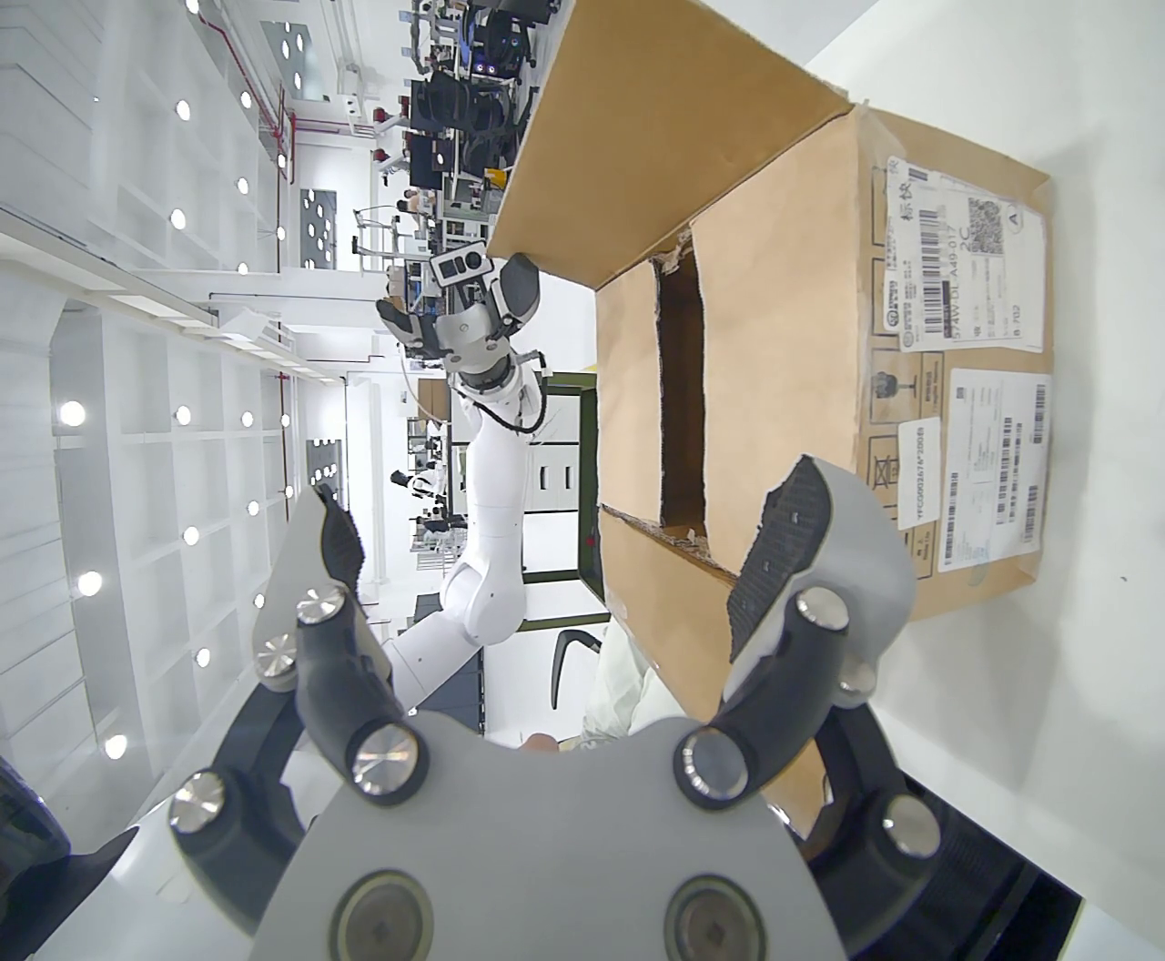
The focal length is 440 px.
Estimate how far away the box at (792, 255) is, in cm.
22.4
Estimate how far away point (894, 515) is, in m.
0.192
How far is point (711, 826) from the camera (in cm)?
5.3
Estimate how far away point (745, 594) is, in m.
0.091
